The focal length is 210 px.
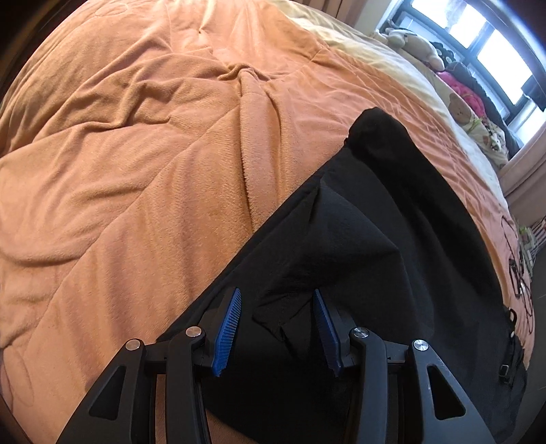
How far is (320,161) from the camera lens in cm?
16.1

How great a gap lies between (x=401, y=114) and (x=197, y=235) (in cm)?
43.7

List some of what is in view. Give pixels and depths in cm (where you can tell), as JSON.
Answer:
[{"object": "black pants", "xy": [375, 246], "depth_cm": 12.4}, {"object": "orange blanket", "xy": [137, 171], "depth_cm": 12.7}, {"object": "window", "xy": [478, 38]}]

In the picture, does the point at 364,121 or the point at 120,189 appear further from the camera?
the point at 364,121

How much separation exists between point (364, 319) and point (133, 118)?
250mm

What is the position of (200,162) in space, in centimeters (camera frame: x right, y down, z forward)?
(-5.3, -5.3, 13.8)

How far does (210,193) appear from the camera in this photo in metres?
0.13

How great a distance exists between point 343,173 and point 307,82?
0.21m

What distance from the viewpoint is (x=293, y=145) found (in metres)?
0.16

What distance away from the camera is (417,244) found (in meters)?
0.15

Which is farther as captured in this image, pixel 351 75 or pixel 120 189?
pixel 351 75

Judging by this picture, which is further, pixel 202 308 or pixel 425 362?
pixel 202 308

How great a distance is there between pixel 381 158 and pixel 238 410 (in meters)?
0.20

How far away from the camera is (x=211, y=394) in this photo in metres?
0.08

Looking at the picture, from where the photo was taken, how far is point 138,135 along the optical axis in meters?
0.14

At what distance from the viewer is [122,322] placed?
85 mm

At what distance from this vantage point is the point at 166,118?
153 millimetres

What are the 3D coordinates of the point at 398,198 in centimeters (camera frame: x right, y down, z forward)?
(10.4, -3.2, 15.3)
